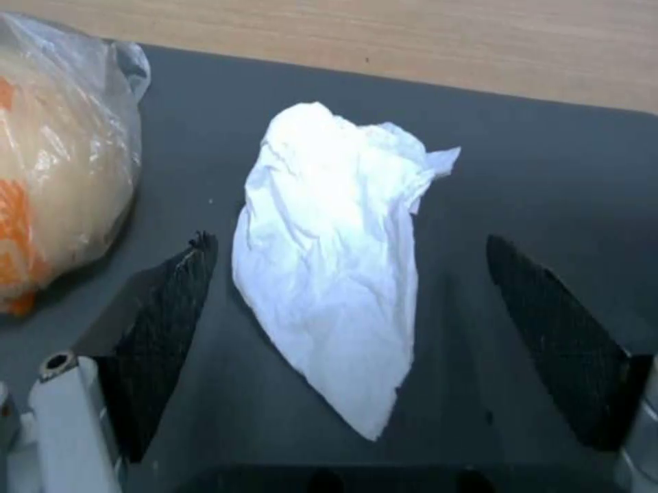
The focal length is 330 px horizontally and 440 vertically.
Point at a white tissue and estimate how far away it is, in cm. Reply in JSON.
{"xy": [316, 309], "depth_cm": 11.4}
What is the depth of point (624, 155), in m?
0.193
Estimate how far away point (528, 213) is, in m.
0.164
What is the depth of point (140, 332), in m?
0.078
